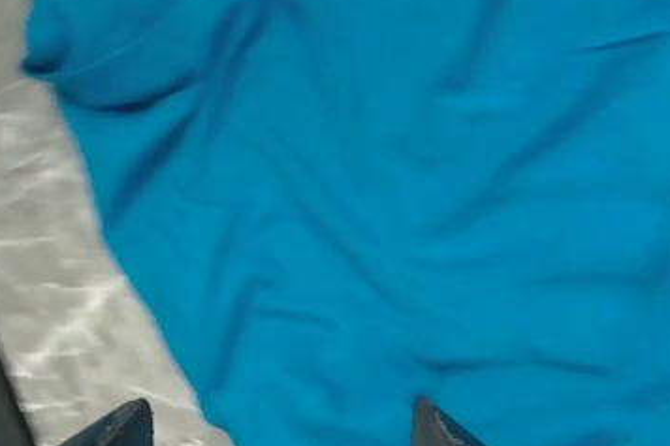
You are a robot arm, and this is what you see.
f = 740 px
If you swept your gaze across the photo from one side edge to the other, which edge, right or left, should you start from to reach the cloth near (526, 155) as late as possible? Left.
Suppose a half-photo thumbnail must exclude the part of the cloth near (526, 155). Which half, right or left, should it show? Left.
